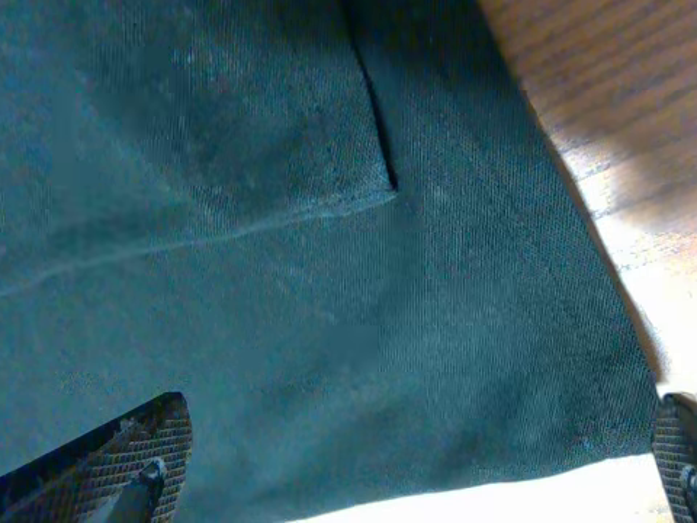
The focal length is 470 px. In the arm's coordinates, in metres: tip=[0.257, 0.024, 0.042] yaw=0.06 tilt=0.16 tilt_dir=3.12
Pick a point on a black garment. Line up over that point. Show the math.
Black garment: pixel (392, 342)
Where the gripper would land: (450, 298)
Error right in the image ~ -0.019 m
Error up in the image ~ -0.019 m
Image right, in the arm's axes = (cos(yaw), sin(yaw)) = (cos(0.06), sin(0.06)) = (0.998, 0.060)
Image up, in the arm's axes = (-sin(yaw), cos(yaw)) = (-0.060, 0.998)
Move = error right * image right + error up * image up = -0.019 * (0.998, 0.060) + (-0.019) * (-0.060, 0.998) = (-0.018, -0.020) m
New position = tip + move = (0.257, 0.024) + (-0.018, -0.020) = (0.239, 0.004) m
Distance to move = sqrt((-0.018)**2 + (-0.020)**2) = 0.027 m
Lined up already (within 0.02 m)? 0.027 >= 0.02, so no
